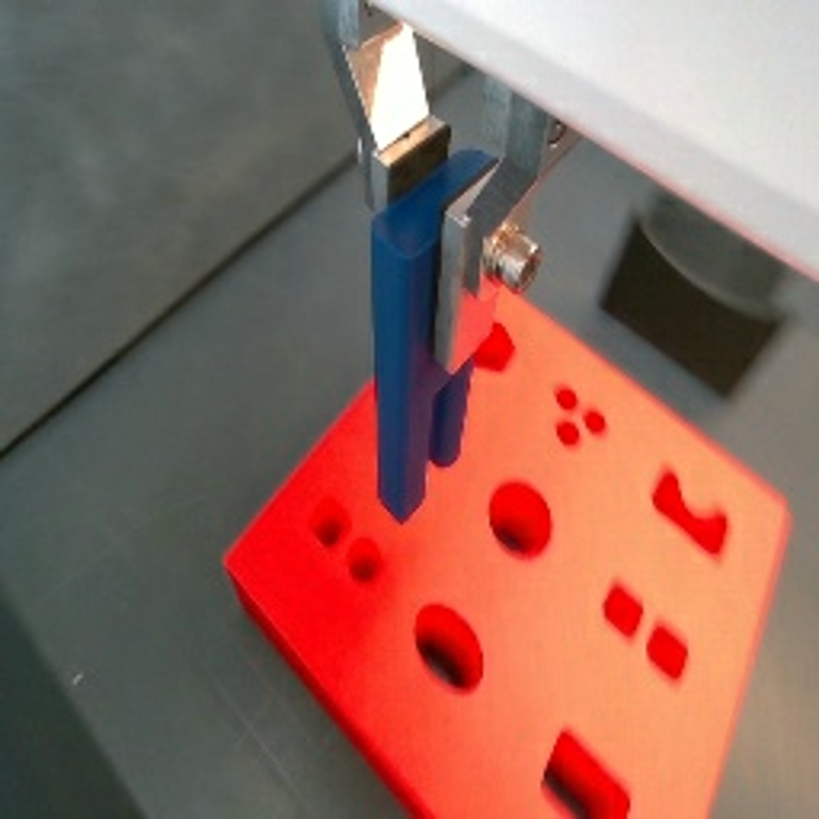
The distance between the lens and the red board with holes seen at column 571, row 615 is 0.254 meters.
